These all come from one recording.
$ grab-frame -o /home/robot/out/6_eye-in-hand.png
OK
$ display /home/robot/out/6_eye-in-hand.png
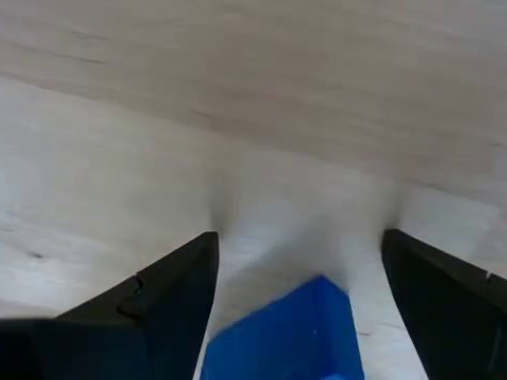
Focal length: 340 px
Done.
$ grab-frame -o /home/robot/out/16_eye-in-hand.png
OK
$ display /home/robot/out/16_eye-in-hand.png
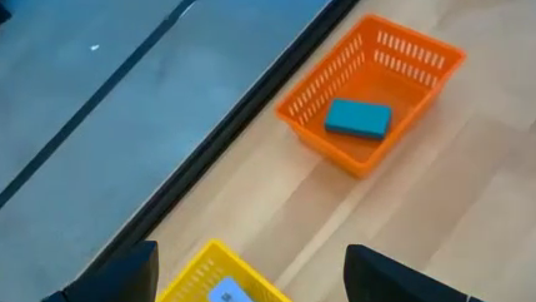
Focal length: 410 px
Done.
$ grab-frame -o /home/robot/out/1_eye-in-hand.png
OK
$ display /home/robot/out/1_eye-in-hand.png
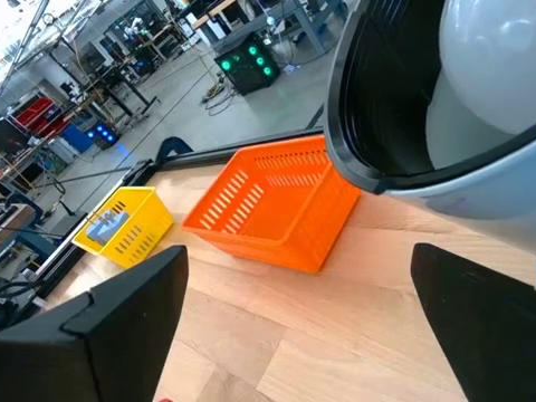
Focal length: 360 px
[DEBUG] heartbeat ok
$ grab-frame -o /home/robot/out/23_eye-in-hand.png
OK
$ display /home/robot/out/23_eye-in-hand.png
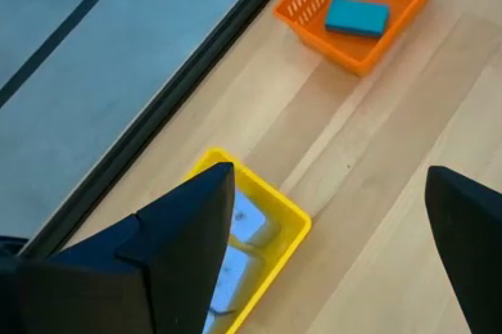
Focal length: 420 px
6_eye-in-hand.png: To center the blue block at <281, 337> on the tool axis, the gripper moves 0.3 in left and 0.9 in down.
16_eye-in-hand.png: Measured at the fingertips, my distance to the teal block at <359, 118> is 13.8 in.
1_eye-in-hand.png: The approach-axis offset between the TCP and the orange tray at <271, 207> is 10.1 in.
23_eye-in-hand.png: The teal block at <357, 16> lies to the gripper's right.
